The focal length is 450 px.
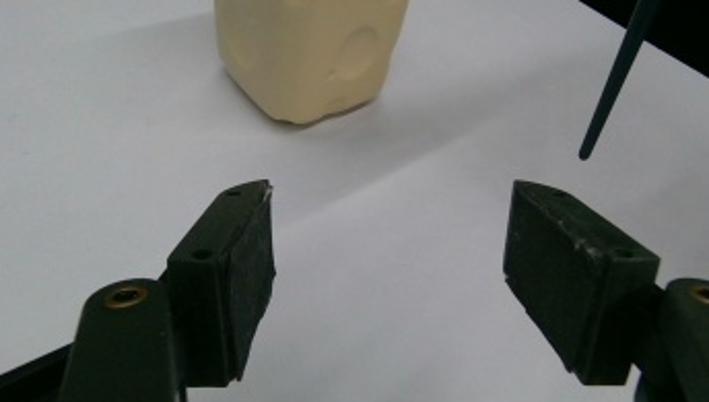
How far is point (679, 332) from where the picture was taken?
0.214ft

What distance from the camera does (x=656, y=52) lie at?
40.3 centimetres

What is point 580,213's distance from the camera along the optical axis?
90 millimetres

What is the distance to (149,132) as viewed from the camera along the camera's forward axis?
0.233 meters

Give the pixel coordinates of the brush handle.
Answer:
(623, 64)

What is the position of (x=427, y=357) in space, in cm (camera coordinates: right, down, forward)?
(3.0, 6.5, 18.2)

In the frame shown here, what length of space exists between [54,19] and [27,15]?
0.015 m

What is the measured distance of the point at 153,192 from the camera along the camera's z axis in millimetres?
210

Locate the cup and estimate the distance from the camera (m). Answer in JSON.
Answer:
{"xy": [310, 34], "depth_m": 0.205}

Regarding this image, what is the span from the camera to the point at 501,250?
0.226 metres

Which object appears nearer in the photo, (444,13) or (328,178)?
(328,178)

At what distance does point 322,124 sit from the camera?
26.2 cm

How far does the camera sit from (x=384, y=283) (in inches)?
7.93

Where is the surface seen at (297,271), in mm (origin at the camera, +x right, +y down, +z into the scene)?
(-25, 31, 198)

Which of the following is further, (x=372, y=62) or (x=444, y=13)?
(x=444, y=13)

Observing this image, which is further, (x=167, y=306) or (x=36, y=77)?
(x=36, y=77)

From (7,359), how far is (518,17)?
1.381ft

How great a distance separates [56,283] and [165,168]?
0.071 metres

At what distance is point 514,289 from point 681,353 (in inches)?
1.78
